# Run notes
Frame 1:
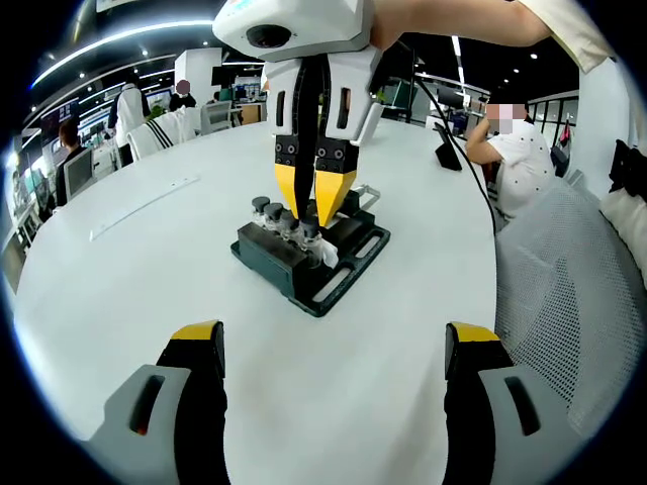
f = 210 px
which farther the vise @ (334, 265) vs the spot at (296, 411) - the vise @ (334, 265)
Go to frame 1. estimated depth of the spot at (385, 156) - 60.4 centimetres
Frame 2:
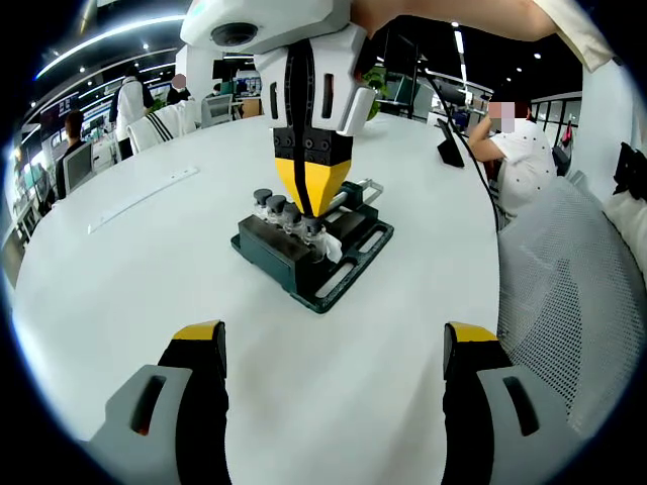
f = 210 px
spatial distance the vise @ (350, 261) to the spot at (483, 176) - 61.8 centimetres
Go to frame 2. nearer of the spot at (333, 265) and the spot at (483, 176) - the spot at (333, 265)
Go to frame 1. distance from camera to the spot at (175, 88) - 229.0 centimetres
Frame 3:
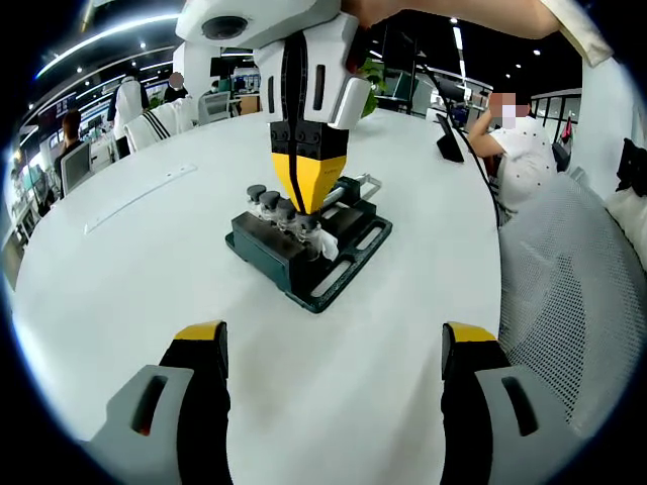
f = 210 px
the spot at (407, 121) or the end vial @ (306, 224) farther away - the spot at (407, 121)
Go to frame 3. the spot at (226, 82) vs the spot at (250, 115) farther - the spot at (226, 82)
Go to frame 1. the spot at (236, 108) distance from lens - 292.0 centimetres
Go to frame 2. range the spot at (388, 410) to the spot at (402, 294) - 11.1 centimetres
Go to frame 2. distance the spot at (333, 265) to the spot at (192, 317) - 14.4 centimetres
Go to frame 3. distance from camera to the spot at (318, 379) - 12.3 centimetres
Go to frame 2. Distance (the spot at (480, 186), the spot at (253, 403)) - 63.5 centimetres
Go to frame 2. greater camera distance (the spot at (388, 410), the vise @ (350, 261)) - the vise @ (350, 261)
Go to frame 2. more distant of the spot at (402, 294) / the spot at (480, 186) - the spot at (480, 186)
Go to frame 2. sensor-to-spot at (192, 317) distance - 15.1 centimetres
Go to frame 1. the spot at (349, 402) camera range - 11.6 centimetres
